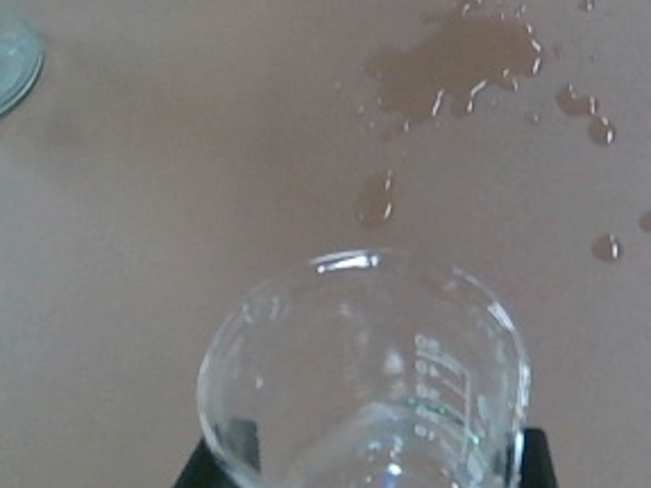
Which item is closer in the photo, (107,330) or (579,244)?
(579,244)

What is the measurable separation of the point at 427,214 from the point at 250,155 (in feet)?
0.344

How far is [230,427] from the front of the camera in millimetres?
221

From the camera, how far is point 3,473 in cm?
42.5

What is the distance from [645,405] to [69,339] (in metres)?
0.270

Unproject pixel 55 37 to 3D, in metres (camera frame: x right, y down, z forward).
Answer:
(-0.164, -0.127, 0.550)

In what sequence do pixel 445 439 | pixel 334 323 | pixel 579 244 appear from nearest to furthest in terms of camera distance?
pixel 445 439 → pixel 334 323 → pixel 579 244

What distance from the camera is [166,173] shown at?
1.538 ft

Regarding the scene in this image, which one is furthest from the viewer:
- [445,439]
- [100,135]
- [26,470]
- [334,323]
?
[100,135]

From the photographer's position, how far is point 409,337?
0.261 metres

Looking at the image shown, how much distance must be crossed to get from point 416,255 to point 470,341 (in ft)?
0.454

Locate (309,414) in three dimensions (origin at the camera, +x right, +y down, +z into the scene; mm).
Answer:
(-4, 46, 246)

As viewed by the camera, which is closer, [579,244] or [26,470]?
[579,244]

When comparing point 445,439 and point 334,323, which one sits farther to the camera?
point 334,323

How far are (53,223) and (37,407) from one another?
0.324 feet

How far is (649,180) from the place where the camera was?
36.5 cm

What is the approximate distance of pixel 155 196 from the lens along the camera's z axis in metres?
0.464

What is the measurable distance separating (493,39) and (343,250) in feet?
0.429

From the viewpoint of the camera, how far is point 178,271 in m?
0.439

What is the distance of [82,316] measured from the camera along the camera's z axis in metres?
0.448

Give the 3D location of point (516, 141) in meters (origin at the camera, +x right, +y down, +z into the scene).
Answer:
(0.088, -0.047, 0.399)

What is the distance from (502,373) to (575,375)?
112 millimetres

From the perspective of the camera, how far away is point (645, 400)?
1.083 feet
